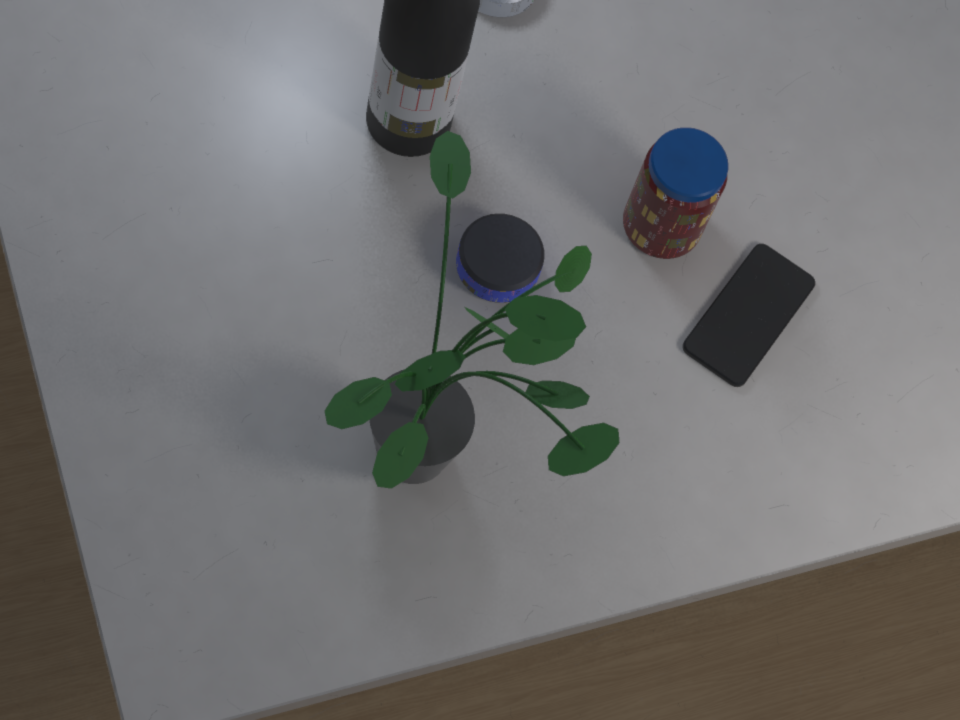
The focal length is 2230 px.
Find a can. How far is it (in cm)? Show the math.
Pixel: (499, 257)
Endpoints: (485, 299), (513, 216)
Size in pixels = √((513 - 485)² + (299 - 216)²) = 88 px
Physical size ≈ 8.9 cm
Depth = focal length × physical size / size in pixels = 2230 × 8.9 / 88 = 225.5 cm
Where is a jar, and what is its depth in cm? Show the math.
Pixel: (675, 193)
Endpoints: (638, 174), (712, 211)
Size in pixels = √((712 - 638)² + (211 - 174)²) = 83 px
Physical size ≈ 8.0 cm
Depth = focal length × physical size / size in pixels = 2230 × 8.0 / 83 = 214.9 cm
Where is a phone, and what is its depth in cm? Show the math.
Pixel: (749, 315)
Endpoints: (719, 293), (778, 336)
Size in pixels = √((778 - 719)² + (336 - 293)²) = 73 px
Physical size ≈ 7.3 cm
Depth = focal length × physical size / size in pixels = 2230 × 7.3 / 73 = 223.0 cm
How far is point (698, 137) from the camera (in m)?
2.15
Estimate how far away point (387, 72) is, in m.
2.14
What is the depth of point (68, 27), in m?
2.27
